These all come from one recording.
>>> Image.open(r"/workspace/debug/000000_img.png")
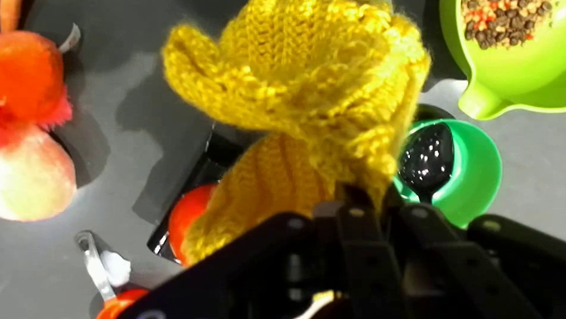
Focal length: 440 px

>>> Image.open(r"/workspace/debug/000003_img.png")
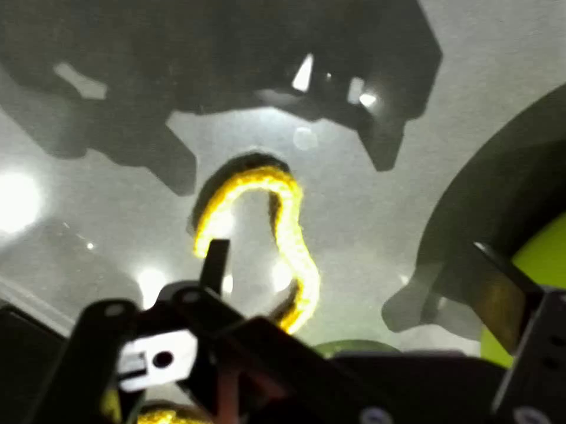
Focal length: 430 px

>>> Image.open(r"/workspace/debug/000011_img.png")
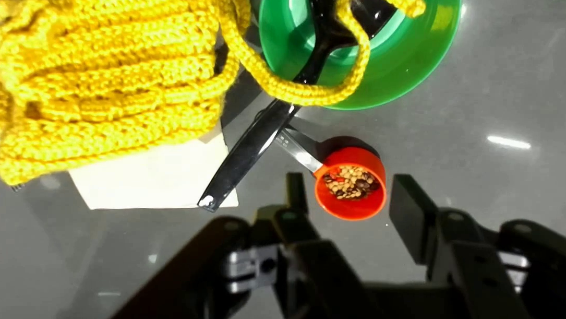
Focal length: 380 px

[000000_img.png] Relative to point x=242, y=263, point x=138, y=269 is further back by 0.384 m.
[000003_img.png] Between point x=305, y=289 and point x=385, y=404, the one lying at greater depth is point x=305, y=289.
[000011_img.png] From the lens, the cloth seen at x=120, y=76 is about 0.256 m away.
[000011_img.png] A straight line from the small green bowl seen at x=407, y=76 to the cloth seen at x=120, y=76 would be 0.194 m long.
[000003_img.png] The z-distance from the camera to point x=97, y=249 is 0.195 m.
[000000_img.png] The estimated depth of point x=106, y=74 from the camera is 0.414 m.
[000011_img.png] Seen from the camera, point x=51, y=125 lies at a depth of 0.245 m.
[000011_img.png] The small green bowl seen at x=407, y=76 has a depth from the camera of 0.263 m.
